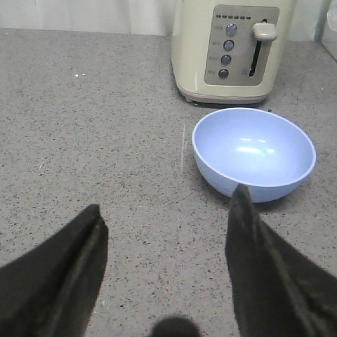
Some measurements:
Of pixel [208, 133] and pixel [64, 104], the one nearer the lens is pixel [208, 133].
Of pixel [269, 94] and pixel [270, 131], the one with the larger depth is pixel [269, 94].
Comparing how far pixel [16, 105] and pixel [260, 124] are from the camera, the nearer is pixel [260, 124].
